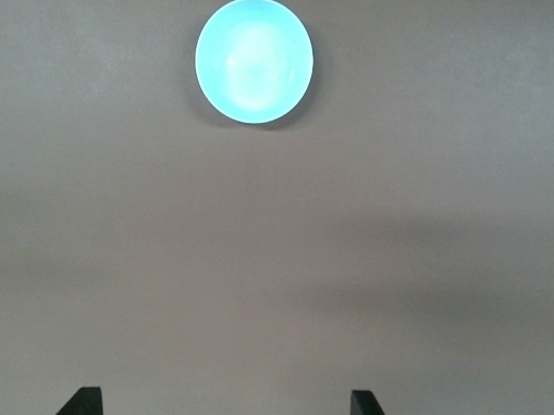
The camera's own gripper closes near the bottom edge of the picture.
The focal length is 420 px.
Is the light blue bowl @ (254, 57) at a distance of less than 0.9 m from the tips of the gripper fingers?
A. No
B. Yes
B.
